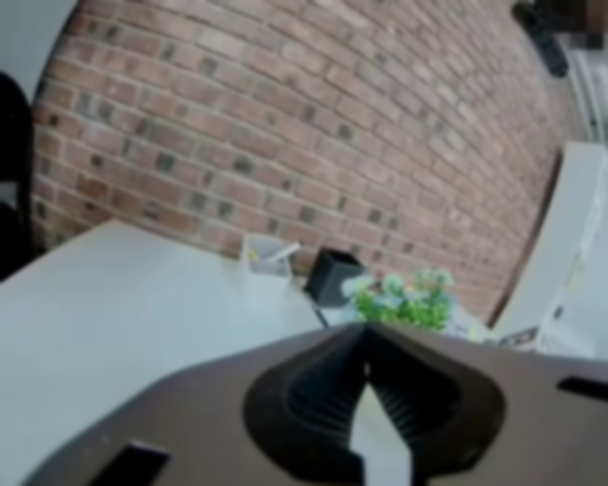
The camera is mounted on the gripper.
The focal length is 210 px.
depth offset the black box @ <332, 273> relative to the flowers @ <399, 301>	18.5 centimetres
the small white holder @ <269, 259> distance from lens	48.3 centimetres
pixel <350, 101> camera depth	45.7 centimetres
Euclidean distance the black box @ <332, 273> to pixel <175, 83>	54.3 centimetres
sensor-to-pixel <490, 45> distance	39.9 centimetres
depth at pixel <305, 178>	51.8 centimetres
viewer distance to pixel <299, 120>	46.0 centimetres
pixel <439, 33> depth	38.4 centimetres
